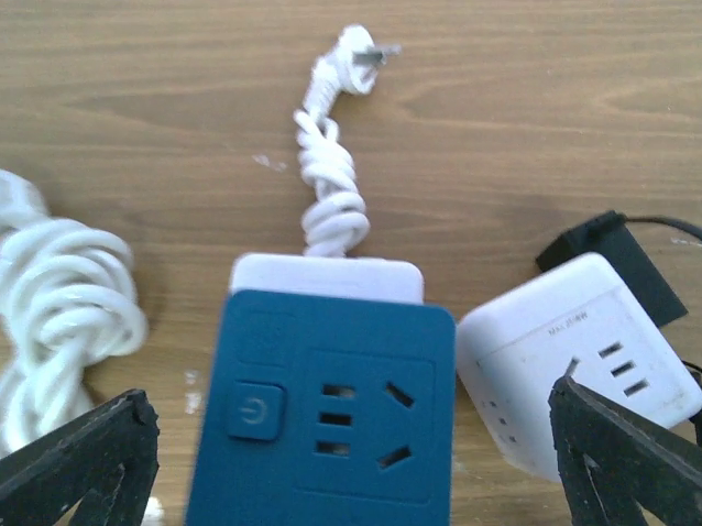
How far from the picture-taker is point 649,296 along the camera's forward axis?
6.30 inches

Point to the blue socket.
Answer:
[324, 417]

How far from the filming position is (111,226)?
220mm

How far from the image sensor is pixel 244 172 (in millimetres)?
227

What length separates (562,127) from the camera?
0.741ft

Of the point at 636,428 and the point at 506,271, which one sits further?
the point at 506,271

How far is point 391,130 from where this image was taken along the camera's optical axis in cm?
23.0

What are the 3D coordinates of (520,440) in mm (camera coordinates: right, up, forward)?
(55, -58, 138)

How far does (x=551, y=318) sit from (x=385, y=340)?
0.210 ft

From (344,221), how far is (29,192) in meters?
0.155

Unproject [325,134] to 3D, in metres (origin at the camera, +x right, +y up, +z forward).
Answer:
(-0.013, 0.064, 0.216)

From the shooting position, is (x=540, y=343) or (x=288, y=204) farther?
(x=288, y=204)

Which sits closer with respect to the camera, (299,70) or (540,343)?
(540,343)

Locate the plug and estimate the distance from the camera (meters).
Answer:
(357,48), 0.222 meters

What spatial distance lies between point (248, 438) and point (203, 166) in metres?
0.168

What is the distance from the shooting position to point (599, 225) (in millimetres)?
168

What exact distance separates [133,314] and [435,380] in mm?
134

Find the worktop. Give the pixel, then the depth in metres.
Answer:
[549,109], 0.230 metres

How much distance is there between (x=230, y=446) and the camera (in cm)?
9.9

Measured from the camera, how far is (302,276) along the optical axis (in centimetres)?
17.2
